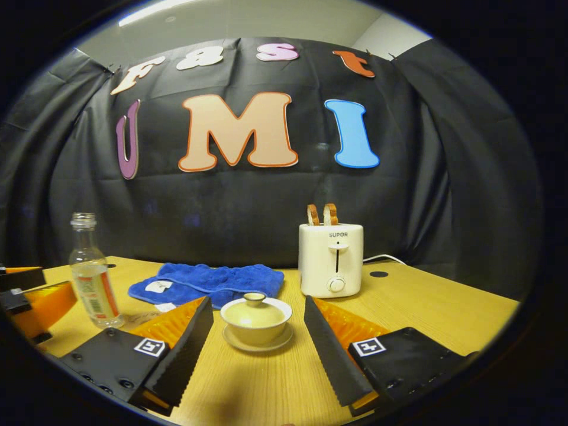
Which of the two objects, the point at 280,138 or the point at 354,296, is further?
the point at 280,138

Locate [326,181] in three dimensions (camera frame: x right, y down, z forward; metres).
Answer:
(0.139, -0.112, 0.584)

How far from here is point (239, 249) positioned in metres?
0.591

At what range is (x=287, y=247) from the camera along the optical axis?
0.598m

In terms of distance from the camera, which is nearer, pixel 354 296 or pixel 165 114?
pixel 354 296

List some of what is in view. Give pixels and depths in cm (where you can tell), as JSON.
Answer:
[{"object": "lidded yellow teacup", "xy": [255, 318], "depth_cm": 18.6}, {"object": "table", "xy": [433, 307]}, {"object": "white toaster", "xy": [331, 260], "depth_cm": 35.2}, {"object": "blue towel", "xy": [210, 279], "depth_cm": 38.8}, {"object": "bottle", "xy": [92, 273]}]

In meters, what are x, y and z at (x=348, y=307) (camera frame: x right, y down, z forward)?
(0.134, 0.207, 0.313)

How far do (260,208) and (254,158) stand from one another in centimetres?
17.9

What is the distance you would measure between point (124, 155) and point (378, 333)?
2.808 feet

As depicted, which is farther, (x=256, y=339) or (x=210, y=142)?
(x=210, y=142)

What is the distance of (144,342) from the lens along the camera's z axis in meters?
0.051

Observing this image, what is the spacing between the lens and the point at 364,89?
1.918 ft

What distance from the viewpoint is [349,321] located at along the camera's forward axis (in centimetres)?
10.0

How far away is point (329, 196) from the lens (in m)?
0.588

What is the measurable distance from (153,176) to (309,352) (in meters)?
0.690

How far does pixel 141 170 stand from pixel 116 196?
0.583 feet

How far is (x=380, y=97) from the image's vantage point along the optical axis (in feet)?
1.930

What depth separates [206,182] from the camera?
0.547 m
